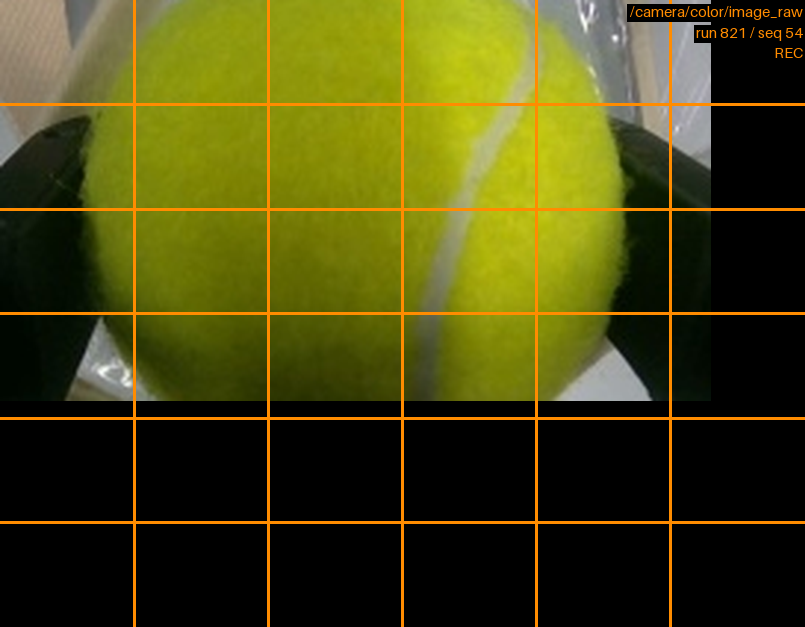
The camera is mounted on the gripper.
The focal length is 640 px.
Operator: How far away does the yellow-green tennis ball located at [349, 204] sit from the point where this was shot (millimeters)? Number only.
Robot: 64
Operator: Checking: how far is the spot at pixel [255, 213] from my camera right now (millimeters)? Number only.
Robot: 64
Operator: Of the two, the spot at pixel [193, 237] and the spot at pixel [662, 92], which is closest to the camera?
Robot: spot at pixel [193, 237]
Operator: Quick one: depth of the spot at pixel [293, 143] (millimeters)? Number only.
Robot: 65
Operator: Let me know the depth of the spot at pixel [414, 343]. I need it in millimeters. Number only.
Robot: 65
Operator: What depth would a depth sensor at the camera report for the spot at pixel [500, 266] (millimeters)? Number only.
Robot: 67
